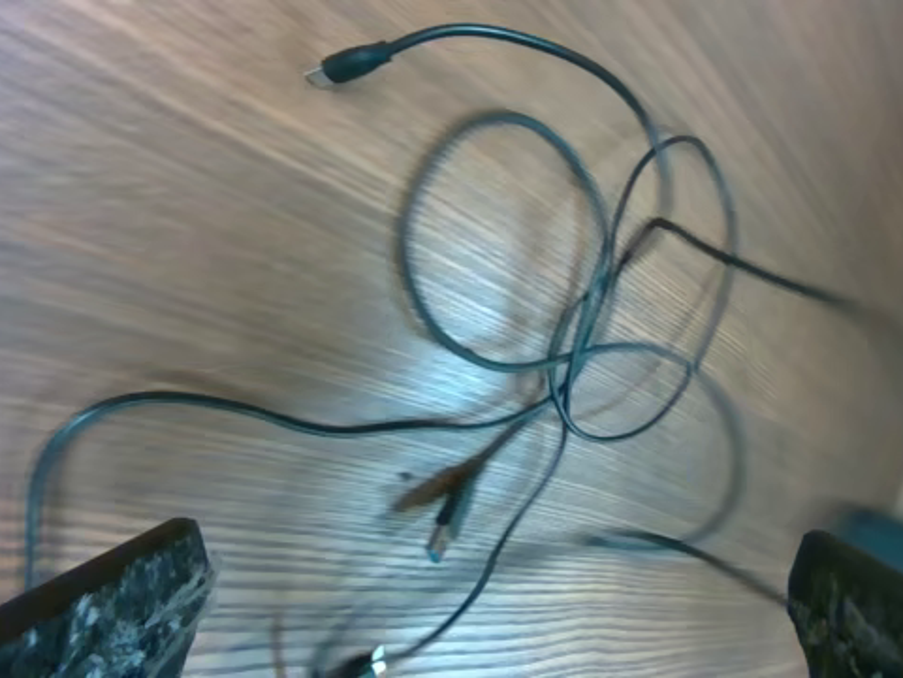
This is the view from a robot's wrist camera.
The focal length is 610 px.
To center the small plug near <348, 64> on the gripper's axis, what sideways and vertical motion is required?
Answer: Go 5.2 centimetres to the left and 6.6 centimetres up.
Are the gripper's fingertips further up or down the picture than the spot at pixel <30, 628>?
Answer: In the picture, the gripper's fingertips appear further up.
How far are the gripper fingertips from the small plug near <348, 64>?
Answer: I'd put it at 17.1 centimetres.
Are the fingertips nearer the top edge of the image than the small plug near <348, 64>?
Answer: No.
